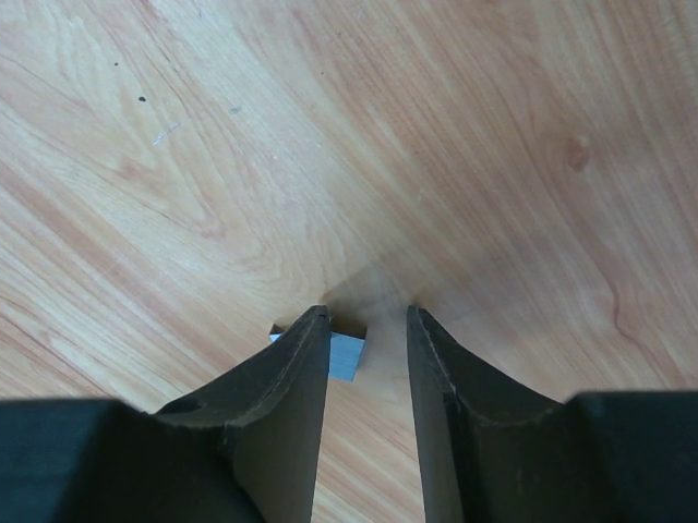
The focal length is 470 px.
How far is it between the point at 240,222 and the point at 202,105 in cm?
3.4

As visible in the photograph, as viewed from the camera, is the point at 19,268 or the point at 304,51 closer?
the point at 304,51

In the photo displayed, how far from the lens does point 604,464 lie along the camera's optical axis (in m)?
0.031

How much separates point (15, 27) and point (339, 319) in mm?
115

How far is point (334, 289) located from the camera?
148mm

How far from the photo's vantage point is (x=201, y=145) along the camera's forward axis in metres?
0.127

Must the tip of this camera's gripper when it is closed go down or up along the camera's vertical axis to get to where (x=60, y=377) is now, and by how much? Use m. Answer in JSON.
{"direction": "down", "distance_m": 0.030}

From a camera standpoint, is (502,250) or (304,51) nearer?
(304,51)

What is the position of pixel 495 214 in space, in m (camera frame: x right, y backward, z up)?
(0.040, -0.125, 0.013)

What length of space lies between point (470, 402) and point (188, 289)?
112 mm

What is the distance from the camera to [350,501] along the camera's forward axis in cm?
21.9

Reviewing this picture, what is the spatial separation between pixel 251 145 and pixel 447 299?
73 mm

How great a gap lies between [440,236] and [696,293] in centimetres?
7.6

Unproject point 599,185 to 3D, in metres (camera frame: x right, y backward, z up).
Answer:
(0.064, -0.116, 0.019)

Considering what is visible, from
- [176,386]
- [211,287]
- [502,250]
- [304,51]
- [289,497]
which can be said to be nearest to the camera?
[289,497]

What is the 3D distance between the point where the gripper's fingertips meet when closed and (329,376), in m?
0.027

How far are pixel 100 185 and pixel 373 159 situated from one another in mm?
81

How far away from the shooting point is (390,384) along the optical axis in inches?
6.65

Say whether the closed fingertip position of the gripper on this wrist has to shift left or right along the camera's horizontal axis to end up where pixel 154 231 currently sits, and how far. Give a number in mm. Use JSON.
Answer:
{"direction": "left", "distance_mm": 61}

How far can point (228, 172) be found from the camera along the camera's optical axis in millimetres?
130

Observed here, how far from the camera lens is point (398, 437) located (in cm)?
18.6

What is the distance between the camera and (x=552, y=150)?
113 mm

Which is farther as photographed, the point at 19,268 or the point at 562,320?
the point at 19,268

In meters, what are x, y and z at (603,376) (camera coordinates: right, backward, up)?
(0.086, -0.152, -0.039)

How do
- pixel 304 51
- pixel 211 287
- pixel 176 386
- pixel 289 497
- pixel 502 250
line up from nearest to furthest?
pixel 289 497, pixel 304 51, pixel 502 250, pixel 211 287, pixel 176 386

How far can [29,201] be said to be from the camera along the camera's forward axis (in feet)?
0.479

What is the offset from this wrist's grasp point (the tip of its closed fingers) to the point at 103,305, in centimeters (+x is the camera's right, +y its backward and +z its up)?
(-8.7, -1.7, 0.2)
